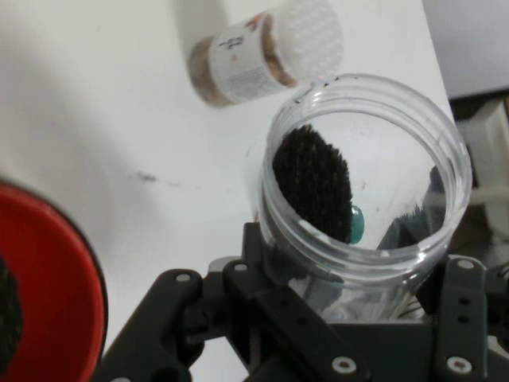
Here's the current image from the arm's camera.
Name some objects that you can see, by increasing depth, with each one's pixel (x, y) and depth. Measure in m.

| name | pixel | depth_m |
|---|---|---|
| red bowl | [61, 290] | 0.296 |
| spice bottle | [291, 44] | 0.344 |

